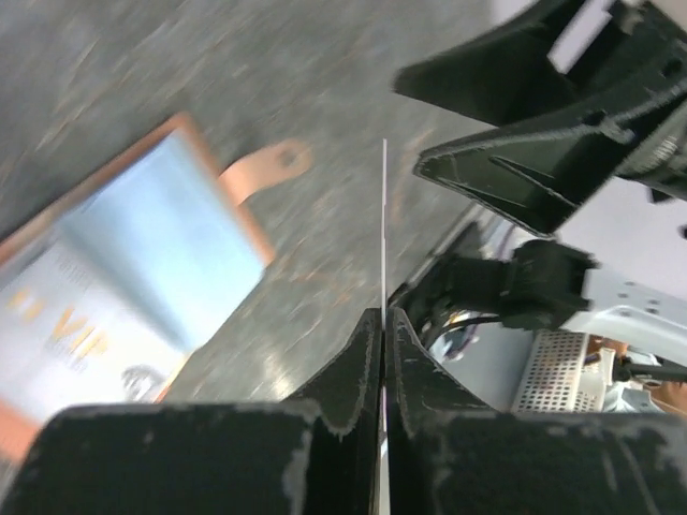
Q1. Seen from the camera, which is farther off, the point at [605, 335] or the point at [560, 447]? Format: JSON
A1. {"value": "point at [605, 335]"}

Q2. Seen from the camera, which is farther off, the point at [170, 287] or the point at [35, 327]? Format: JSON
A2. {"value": "point at [170, 287]"}

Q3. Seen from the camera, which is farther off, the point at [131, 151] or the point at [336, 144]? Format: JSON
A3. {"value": "point at [336, 144]"}

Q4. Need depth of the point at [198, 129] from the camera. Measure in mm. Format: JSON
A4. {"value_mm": 263}

